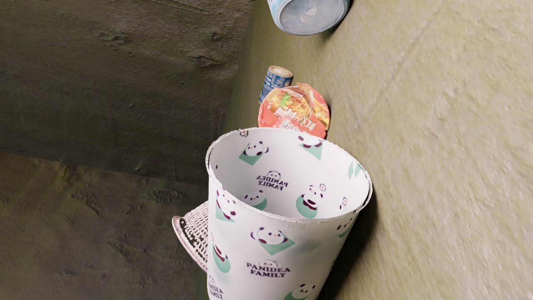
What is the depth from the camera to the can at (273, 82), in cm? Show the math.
Edges: (273, 65), (261, 103)
True size across the line of sight ≈ 11.8 cm
Size in pixels = √((273 - 261)² + (103 - 65)²) = 40 px
Focal length ≈ 380 px
Depth = focal length · true size / size in pixels = 380 · 11.8 / 40 = 112.1 cm
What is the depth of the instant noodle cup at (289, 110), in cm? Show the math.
Edges: (258, 111), (329, 111)
True size across the line of sight ≈ 14.5 cm
Size in pixels = 329 - 258 = 71 px
Depth = focal length · true size / size in pixels = 380 · 14.5 / 71 = 77.6 cm
